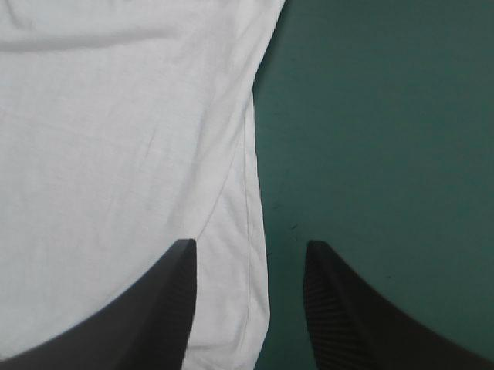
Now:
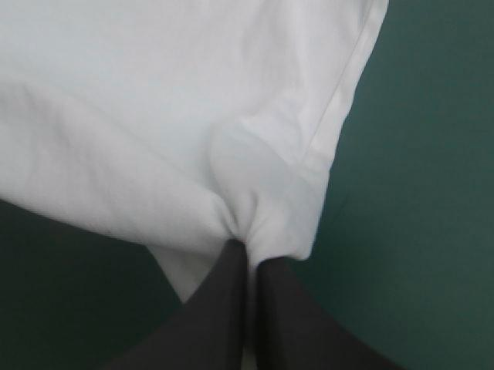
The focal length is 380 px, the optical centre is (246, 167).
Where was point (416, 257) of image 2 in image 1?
[303, 82]
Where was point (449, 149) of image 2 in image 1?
[316, 20]
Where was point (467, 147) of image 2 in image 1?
[326, 18]
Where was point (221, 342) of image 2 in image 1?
on the gripper
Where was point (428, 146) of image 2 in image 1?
[304, 20]
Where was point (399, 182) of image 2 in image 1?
[289, 42]
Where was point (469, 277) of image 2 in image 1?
[333, 87]
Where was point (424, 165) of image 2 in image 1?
[303, 31]
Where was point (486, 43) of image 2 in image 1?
out of view
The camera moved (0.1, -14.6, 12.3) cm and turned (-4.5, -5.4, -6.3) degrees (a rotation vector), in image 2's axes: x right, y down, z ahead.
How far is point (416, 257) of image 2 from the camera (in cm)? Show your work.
Match in image 1: (303, 82)
Lens distortion: small
Corrected for the turn = (303, 82) rotated by (4.5, 5.4, 6.3) degrees = (353, 57)
Disparity in y = 57 − 257 = -200 px
Pixels from centre = 57 − 167 = -110 px
Depth = (focal length × move down − pixels from centre × move ahead) ÷ disparity = (380 × (-14.6) − (-110) × 12.3) ÷ (-200) = (-5548 − (-1353)) ÷ (-200) = -4195 ÷ (-200) = 21.0 cm
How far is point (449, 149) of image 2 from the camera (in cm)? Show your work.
Match in image 1: (316, 20)
Lens distortion: small
Corrected for the turn = (316, 20) rotated by (4.5, 5.4, 6.3) degrees = (375, -8)
Disparity in y = -8 − 149 = -157 px
Pixels from centre = -8 − 167 = -175 px
Depth = (focal length × move down − pixels from centre × move ahead) ÷ disparity = (380 × (-14.6) − (-175) × 12.3) ÷ (-157) = (-5548 − (-2152.5)) ÷ (-157) = -3395.5 ÷ (-157) = 21.6 cm
